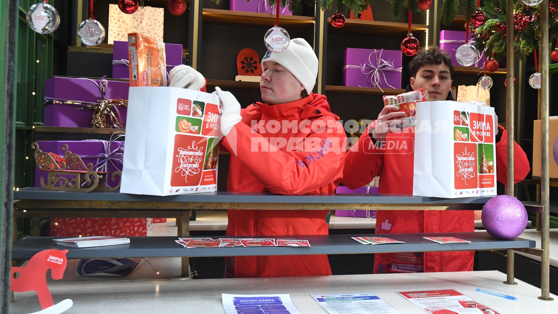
Can you estimate how wide the white paper gift bag near (171, 142) actually is? Write numbers in words.
One foot.

What size is the purple gift box near (88, 153) along its longest edge? Write numbers in words.
One foot.

Which is farther out, the purple gift box near (88, 153) or the red wooden rocking horse?
The purple gift box.

Using depth, how far is the purple gift box near (88, 153) from the hanging ornament on red ribbon near (43, 10)? Write numbers in words.
Two feet.

Does the orange food package near (146, 61) surpass 0.5 feet in width?
No.

